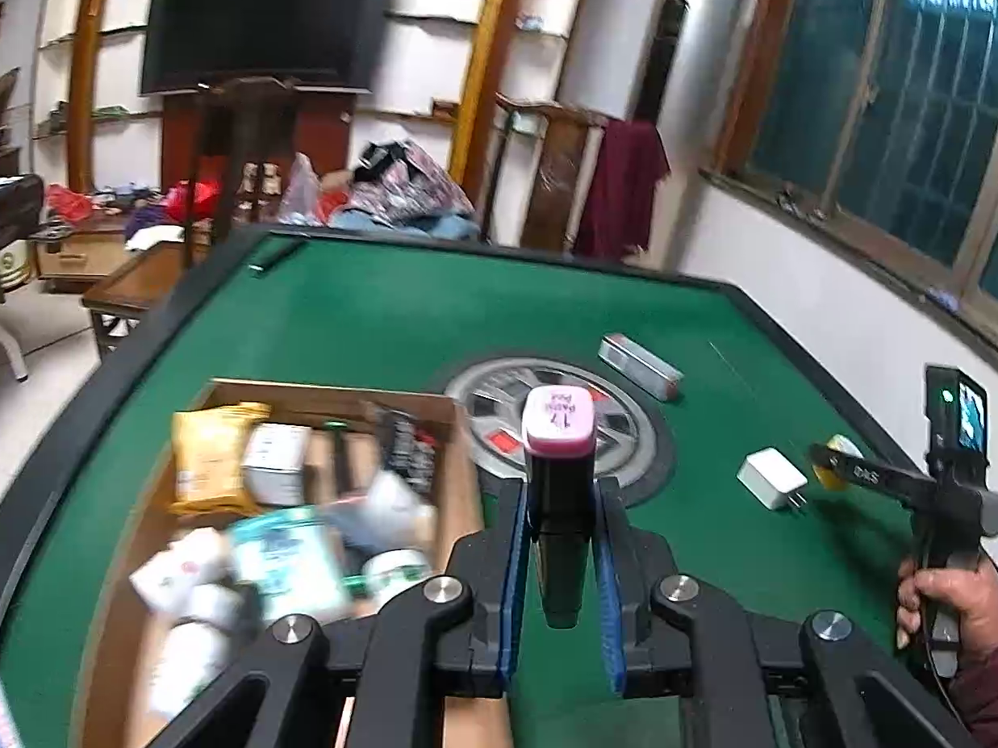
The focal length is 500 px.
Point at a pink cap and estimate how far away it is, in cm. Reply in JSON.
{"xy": [560, 420], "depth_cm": 9.3}
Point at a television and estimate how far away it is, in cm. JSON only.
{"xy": [265, 22], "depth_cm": 146.7}
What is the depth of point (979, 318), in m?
0.92
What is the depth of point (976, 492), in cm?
22.5
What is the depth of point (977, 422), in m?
0.27
